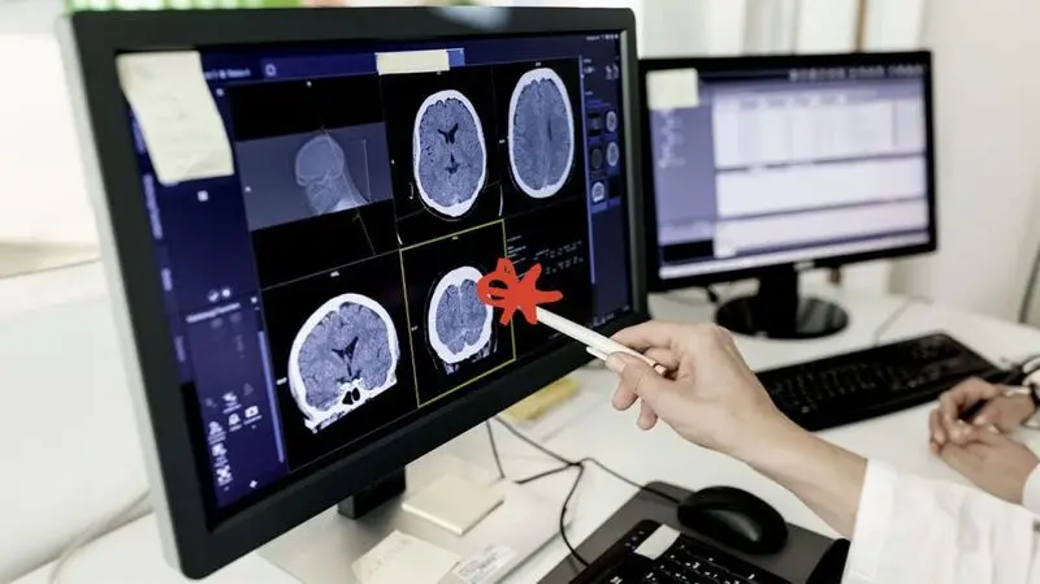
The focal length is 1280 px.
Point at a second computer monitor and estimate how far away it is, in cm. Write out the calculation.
Position in the image: (784, 174)
Edges: (649, 221), (930, 125)
Apparent span = sqrt((930 - 649)^2 + (221 - 125)^2) = 297 px
Actual span ≈ 45.9 cm
Distance from the camera = focal length * actual span / apparent span = 1280 * 45.9 / 297 = 197.8 cm
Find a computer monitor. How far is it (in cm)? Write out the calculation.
Position in the image: (346, 234)
Edges: (135, 394), (631, 24)
Apparent span = sqrt((631 - 135)^2 + (394 - 24)^2) = 619 px
Actual span ≈ 60.9 cm
Distance from the camera = focal length * actual span / apparent span = 1280 * 60.9 / 619 = 125.9 cm
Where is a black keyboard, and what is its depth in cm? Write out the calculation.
Position in the image: (872, 381)
Edges: (774, 399), (995, 366)
Apparent span = sqrt((995 - 774)^2 + (399 - 366)^2) = 223 px
Actual span ≈ 31.6 cm
Distance from the camera = focal length * actual span / apparent span = 1280 * 31.6 / 223 = 181.4 cm
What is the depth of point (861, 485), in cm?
134.6
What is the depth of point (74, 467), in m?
1.52
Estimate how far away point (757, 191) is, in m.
1.98
